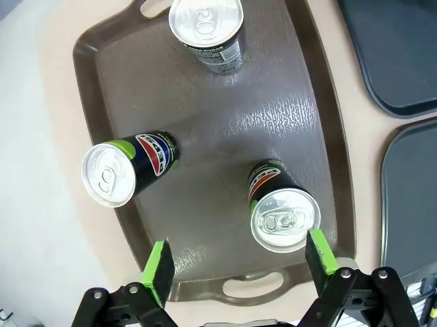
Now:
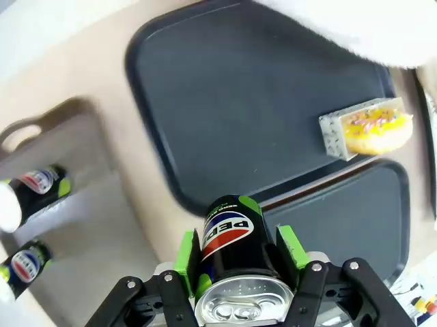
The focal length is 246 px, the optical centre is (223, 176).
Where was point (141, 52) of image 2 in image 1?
out of view
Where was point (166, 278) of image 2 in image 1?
on the gripper
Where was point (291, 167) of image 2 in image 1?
out of view
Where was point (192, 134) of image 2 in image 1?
[382, 38]
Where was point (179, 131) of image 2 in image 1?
[371, 32]
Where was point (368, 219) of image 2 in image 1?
out of view
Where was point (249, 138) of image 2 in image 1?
[421, 57]
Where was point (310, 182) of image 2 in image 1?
out of view
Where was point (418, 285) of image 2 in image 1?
out of view
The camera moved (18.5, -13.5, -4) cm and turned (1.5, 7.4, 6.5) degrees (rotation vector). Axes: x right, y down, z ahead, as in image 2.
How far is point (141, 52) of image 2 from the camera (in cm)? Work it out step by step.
Same point in image 1: out of view, so can't triangulate
Estimated depth ≈ 26.9 cm
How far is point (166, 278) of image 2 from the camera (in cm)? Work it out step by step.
Same point in image 1: it moves with the camera, so can't triangulate
Estimated depth ≈ 9.6 cm
